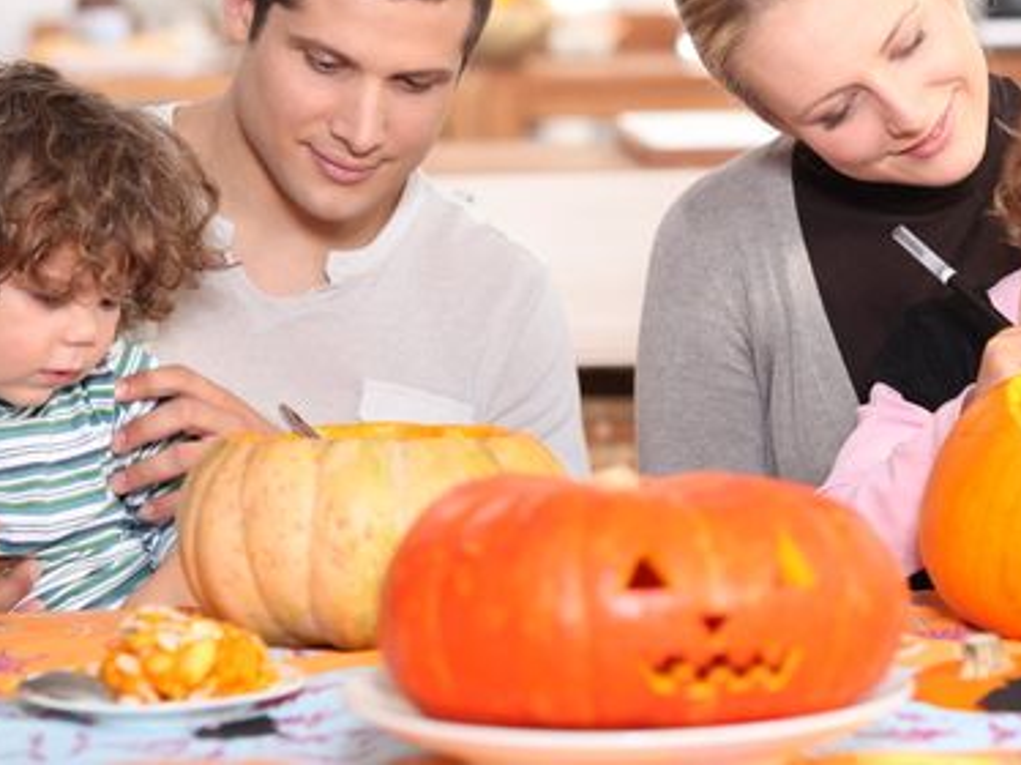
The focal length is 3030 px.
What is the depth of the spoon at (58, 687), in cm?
167.5
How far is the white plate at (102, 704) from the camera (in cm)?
164.5
